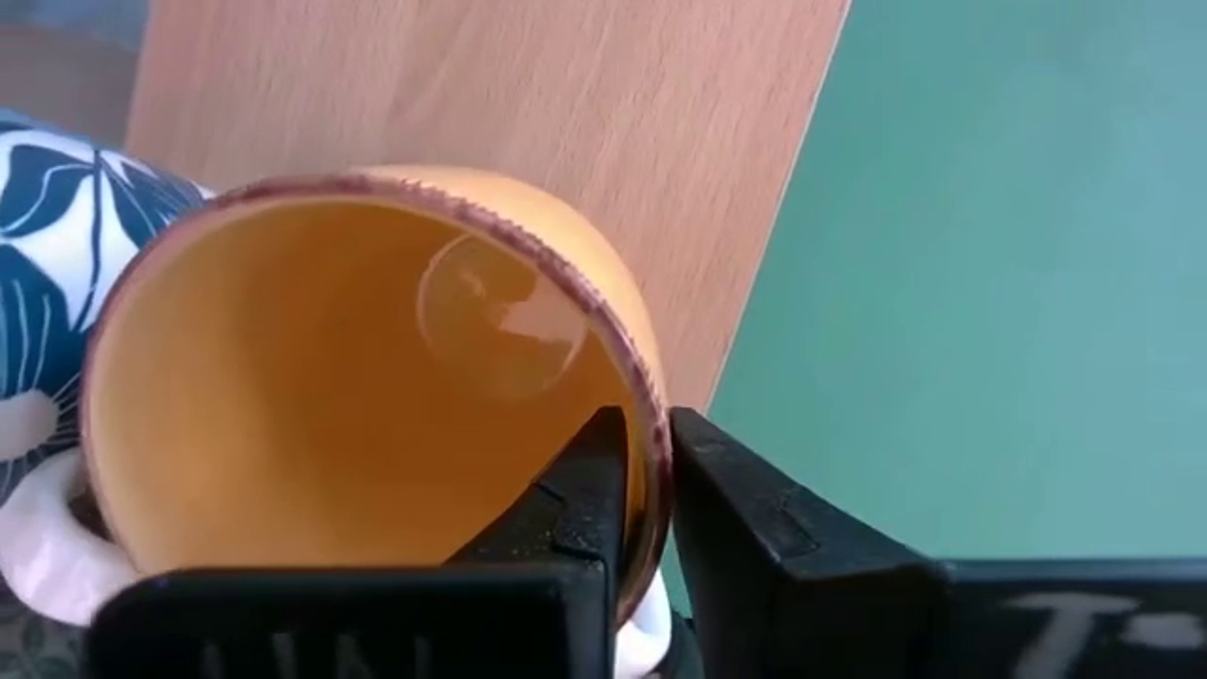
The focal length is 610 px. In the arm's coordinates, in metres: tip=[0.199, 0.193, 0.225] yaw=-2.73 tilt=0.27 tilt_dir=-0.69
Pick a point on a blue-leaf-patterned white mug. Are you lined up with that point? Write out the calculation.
Blue-leaf-patterned white mug: pixel (89, 204)
Where the gripper would land: (666, 364)
Offset right in the image: about -0.098 m
Offset up in the image: about 0.042 m
Image right, in the arm's axes = (cos(yaw), sin(yaw)) = (cos(-2.73), sin(-2.73)) = (-0.916, -0.400)
Image up, in the arm's axes = (-sin(yaw), cos(yaw)) = (0.400, -0.916)
Move = offset right * image right + offset up * image up = -0.098 * (-0.916, -0.400) + 0.042 * (0.400, -0.916) = (0.107, 0.001) m
New position = tip + move = (0.199, 0.193) + (0.107, 0.001) = (0.306, 0.194) m
Length of the move = sqrt(0.107^2 + 0.001^2) = 0.107 m
Lined up (within 0.02 m)? 0.107 >= 0.02, so no
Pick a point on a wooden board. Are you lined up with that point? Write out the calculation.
Wooden board: pixel (630, 102)
Where the gripper would land: (666, 364)
Offset right in the image: about -0.012 m
Offset up in the image: about 0.080 m
Image right, in the arm's axes = (cos(yaw), sin(yaw)) = (cos(-2.73), sin(-2.73)) = (-0.916, -0.400)
Image up, in the arm's axes = (-sin(yaw), cos(yaw)) = (0.400, -0.916)
Move = offset right * image right + offset up * image up = -0.012 * (-0.916, -0.400) + 0.080 * (0.400, -0.916) = (0.043, -0.068) m
New position = tip + move = (0.199, 0.193) + (0.043, -0.068) = (0.242, 0.125) m
Length of the move = sqrt(0.043^2 + (-0.068)^2) = 0.080 m
Lined up (within 0.02 m)? 0.080 >= 0.02, so no
